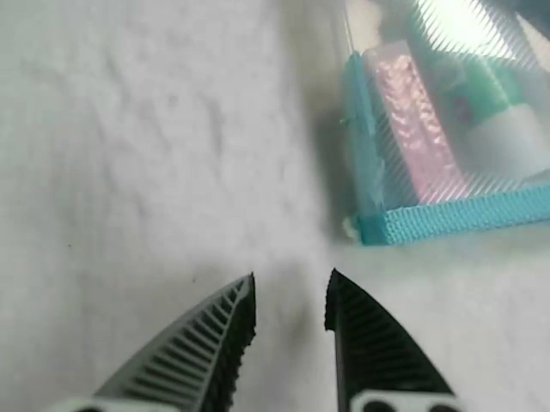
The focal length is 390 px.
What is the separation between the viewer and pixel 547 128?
0.135 metres

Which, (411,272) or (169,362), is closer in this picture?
(169,362)

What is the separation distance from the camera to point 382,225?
133mm

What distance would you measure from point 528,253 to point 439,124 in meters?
0.058

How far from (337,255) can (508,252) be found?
62mm

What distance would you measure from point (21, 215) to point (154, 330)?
7.3cm

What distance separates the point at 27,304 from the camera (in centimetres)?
15.9

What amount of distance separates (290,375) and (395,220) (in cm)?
7.1

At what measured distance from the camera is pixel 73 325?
156mm

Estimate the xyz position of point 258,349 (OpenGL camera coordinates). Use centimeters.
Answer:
(-0.3, -5.7, -15.1)

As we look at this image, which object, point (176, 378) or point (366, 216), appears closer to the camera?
point (176, 378)

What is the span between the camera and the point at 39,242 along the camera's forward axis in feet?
0.526

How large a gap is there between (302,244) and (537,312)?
8.9 centimetres

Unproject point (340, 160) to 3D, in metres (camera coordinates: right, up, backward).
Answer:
(0.030, 0.016, -0.154)

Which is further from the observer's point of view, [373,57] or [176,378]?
[373,57]

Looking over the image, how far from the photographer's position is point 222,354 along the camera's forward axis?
97 mm

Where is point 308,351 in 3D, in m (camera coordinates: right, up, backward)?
(0.016, -0.057, -0.149)

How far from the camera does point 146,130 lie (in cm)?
16.1

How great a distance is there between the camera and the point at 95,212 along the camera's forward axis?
6.26 inches

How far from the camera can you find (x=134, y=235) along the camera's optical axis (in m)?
0.157

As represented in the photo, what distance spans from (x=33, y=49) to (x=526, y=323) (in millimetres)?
225
